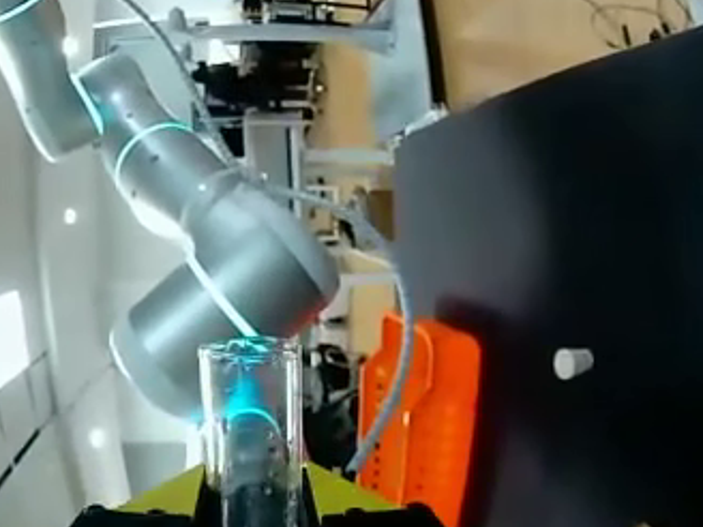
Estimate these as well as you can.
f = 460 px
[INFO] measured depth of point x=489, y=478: 0.42 m
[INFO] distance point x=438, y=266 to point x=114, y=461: 5.48 m
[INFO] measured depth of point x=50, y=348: 3.16 m
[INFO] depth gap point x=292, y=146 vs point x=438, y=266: 1.14 m
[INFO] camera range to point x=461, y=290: 0.50 m
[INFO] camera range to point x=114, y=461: 4.56 m
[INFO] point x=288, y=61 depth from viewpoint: 4.33 m
